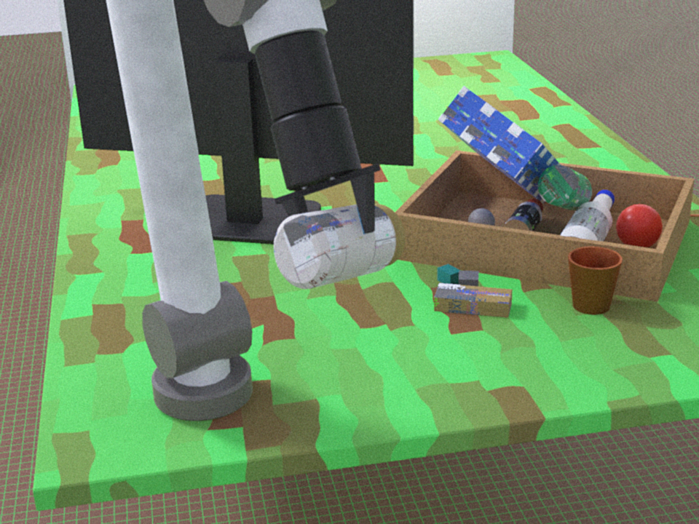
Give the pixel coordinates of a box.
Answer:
(473, 300)

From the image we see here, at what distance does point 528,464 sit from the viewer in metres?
2.294

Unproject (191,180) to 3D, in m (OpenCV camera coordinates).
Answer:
(-0.178, -0.092, 1.245)

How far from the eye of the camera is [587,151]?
2110 mm

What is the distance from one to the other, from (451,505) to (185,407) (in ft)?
3.319

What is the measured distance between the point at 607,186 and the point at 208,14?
27.64 inches

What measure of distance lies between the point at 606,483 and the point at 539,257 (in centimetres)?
81.5

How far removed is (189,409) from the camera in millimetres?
1301

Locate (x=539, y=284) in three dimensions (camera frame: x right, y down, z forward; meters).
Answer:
(0.277, 0.032, 1.611)

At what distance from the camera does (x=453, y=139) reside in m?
2.190

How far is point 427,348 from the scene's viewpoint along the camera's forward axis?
4.766 ft

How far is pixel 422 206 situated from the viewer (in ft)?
5.764

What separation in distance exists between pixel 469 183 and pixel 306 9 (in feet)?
3.272

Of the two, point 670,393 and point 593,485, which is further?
point 593,485

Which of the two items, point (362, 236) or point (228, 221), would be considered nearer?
point (362, 236)

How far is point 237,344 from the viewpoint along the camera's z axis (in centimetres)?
131.0

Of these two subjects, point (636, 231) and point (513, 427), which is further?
point (636, 231)

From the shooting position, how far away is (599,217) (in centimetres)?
168.0
